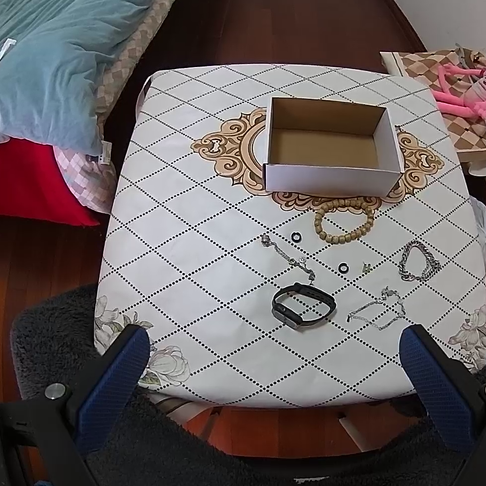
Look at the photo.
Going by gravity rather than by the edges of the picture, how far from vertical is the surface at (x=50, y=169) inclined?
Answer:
17 degrees
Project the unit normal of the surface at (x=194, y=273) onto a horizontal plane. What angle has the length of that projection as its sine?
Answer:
0 degrees
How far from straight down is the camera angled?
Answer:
20 degrees
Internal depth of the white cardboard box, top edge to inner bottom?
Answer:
6.6 centimeters
